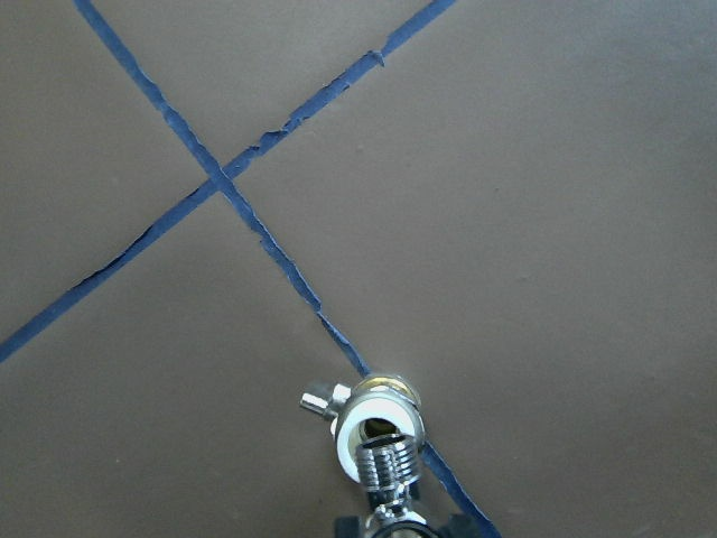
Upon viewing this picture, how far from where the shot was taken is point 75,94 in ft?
1.12

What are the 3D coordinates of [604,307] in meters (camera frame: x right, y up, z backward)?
(0.144, -0.024, -0.306)

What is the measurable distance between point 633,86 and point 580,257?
0.11 metres

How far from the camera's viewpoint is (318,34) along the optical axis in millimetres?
333

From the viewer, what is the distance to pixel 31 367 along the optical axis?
32.9 cm

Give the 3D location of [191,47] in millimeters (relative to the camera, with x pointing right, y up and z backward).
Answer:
(-110, 144, -339)

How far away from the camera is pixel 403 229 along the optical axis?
0.32m

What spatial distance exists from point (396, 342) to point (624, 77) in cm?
21.4

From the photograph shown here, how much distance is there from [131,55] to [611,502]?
406 millimetres

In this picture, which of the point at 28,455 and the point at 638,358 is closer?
the point at 638,358

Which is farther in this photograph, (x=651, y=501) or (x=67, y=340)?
(x=67, y=340)

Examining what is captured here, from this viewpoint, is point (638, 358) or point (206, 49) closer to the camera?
point (638, 358)

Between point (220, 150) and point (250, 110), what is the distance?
3.2 centimetres

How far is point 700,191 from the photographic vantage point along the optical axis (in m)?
0.31

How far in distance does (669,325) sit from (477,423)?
0.13m

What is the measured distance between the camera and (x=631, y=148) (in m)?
0.31

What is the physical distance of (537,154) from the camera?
0.32 metres

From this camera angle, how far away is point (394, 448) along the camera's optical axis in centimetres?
21.5

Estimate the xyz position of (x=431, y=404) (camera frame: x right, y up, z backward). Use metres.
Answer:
(0.043, -0.081, -0.308)

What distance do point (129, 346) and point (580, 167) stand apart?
300 mm

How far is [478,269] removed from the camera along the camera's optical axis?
1.027ft
